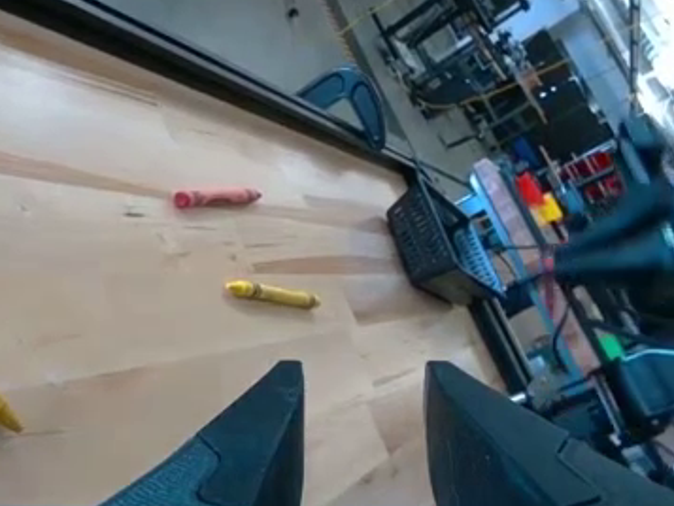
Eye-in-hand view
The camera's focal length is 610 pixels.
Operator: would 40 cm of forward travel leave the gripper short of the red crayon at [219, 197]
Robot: no
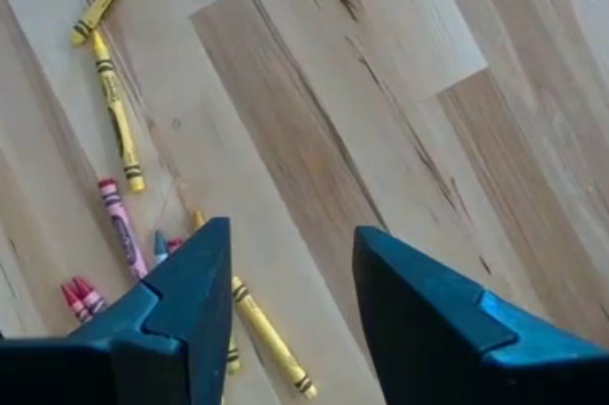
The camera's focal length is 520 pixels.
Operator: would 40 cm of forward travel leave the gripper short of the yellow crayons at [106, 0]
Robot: no
